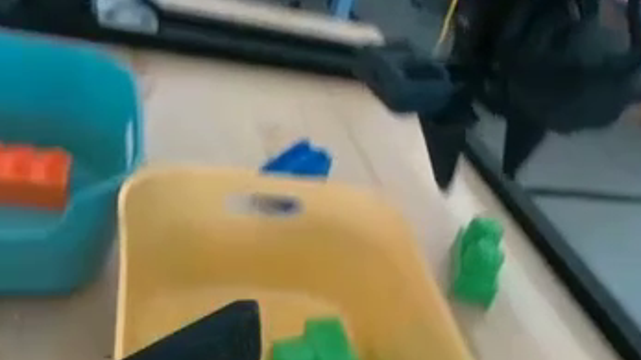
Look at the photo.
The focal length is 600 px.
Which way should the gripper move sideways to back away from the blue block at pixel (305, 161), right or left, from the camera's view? right
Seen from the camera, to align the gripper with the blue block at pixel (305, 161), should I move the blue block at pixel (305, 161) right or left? right
